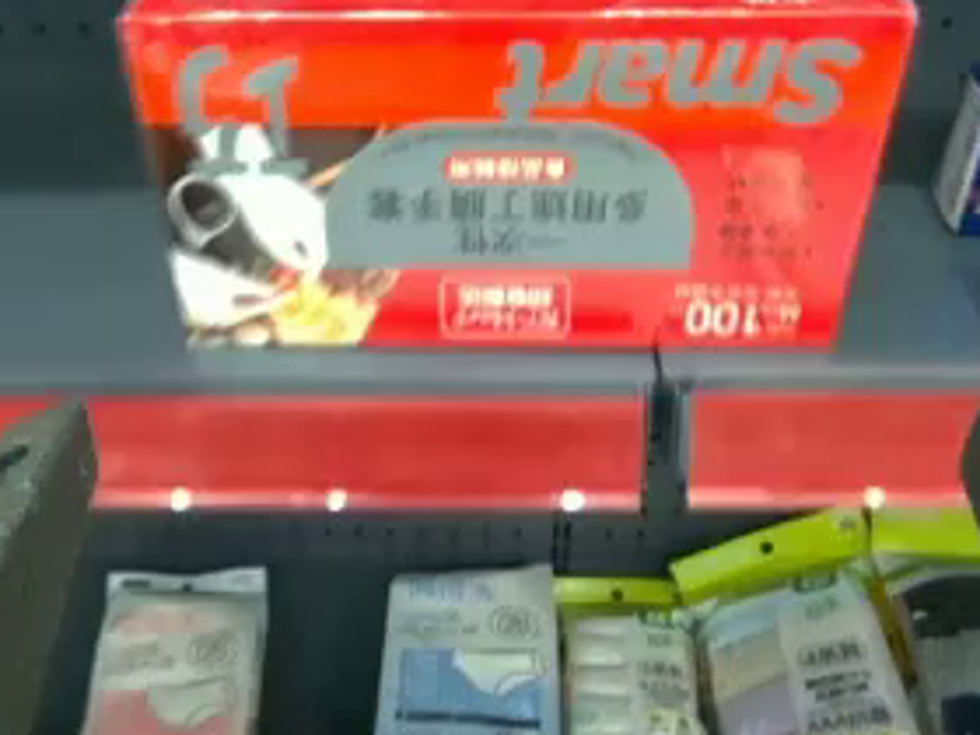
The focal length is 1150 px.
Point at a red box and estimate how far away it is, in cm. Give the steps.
Pixel: (512, 145)
Edges: (148, 141), (883, 141)
Apparent span = 883 - 148 = 735 px
True span ~ 23.1 cm
Depth = focal length * true span / apparent span = 1150 * 23.1 / 735 = 36.1 cm
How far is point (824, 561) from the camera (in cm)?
76.9
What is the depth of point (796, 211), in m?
0.37
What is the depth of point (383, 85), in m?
0.35
